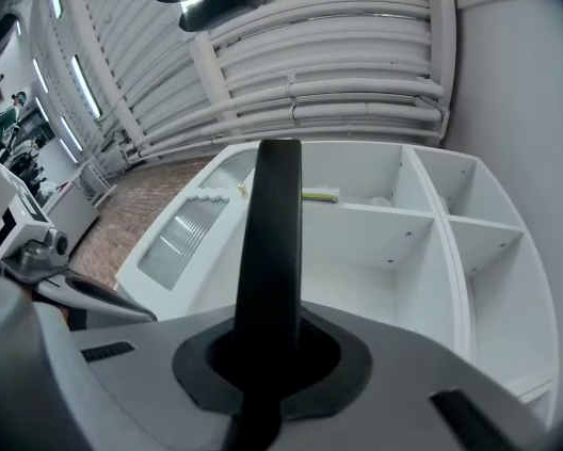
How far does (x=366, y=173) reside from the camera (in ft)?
1.78

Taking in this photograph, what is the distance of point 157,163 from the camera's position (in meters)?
1.95

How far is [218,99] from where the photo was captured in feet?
3.94

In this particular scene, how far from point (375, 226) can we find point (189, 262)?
389 millimetres

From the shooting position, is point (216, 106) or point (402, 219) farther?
point (216, 106)

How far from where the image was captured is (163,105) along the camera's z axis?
1512mm

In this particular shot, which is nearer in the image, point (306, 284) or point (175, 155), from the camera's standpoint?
point (306, 284)

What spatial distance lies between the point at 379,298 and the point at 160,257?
570 mm

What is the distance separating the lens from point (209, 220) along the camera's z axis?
1.180 ft

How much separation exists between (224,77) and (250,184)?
5.385 ft

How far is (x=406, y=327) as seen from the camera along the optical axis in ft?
0.90

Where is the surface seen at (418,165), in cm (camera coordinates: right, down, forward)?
(37.9, -15.9, 34.7)

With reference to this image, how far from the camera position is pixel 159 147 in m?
1.60

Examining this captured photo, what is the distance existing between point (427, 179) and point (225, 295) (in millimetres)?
538

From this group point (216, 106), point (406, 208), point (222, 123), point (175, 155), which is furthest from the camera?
point (175, 155)

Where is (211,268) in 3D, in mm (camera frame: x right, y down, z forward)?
(-122, 76, 267)

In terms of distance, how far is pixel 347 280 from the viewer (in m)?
0.45

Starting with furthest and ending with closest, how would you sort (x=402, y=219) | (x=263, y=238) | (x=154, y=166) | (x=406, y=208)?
(x=154, y=166) > (x=406, y=208) > (x=402, y=219) > (x=263, y=238)

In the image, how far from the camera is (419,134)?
2.611 feet

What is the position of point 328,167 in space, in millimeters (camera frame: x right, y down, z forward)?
(183, -220, 580)

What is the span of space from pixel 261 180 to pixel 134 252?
46.6 cm

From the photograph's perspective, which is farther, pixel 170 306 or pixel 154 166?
pixel 154 166

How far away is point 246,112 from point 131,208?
59.53 inches
